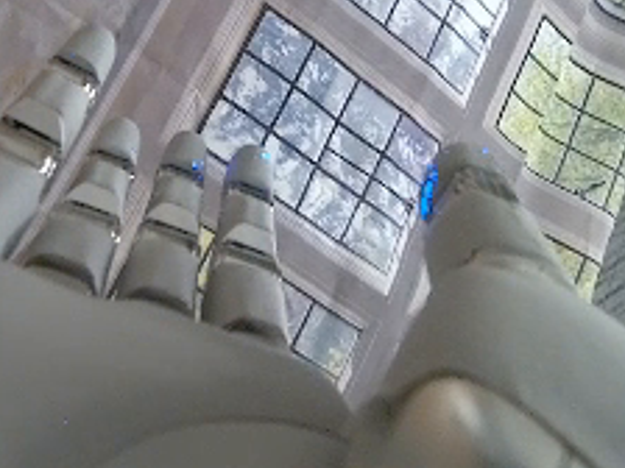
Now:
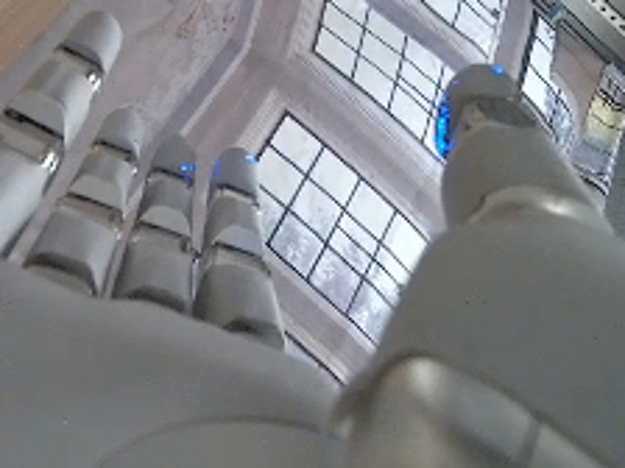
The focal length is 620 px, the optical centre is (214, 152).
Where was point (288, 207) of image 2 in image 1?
out of view
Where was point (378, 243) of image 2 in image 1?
out of view
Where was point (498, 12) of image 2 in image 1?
out of view
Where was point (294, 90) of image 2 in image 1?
out of view
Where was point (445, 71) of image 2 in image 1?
out of view
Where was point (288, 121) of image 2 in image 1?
out of view
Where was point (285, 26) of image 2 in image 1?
out of view
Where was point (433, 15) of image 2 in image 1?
out of view
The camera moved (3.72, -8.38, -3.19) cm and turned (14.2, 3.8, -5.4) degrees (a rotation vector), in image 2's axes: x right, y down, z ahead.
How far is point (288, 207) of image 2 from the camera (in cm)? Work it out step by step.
In image 1: out of view, so can't triangulate
Depth by eye ≈ 80.7 cm
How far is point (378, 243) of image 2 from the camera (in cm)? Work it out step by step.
In image 1: out of view, so can't triangulate
Depth by eye ≈ 84.3 cm
